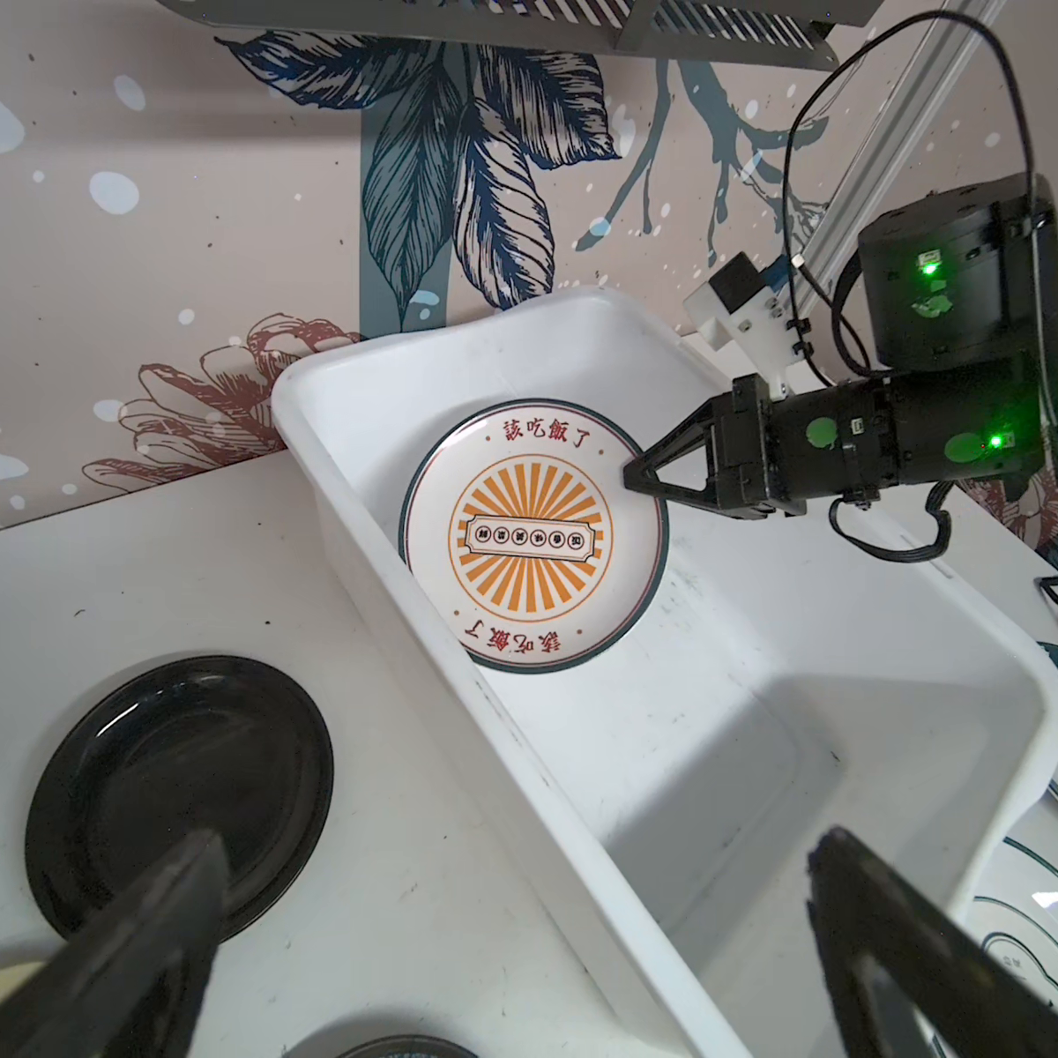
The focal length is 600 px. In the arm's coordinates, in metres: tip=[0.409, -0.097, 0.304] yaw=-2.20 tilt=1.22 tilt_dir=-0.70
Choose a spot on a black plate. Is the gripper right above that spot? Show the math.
Black plate: pixel (176, 787)
Where the gripper would land: (398, 1027)
Error right in the image ≈ -0.138 m
Error up in the image ≈ 0.098 m
Image right, in the arm's axes = (cos(yaw), sin(yaw)) = (cos(-2.20), sin(-2.20)) = (-0.589, -0.808)
Image up, in the arm's axes = (-sin(yaw), cos(yaw)) = (0.808, -0.589)
Move = error right × image right + error up × image up = -0.138 × (-0.589, -0.808) + 0.098 × (0.808, -0.589) = (0.160, 0.054) m
Target = tip + move = (0.409, -0.097) + (0.160, 0.054) = (0.569, -0.043) m
Distance to move = √(0.160² + 0.054²) = 0.169 m
Lined up (within 0.02 m)? 0.169 ≥ 0.02, so no
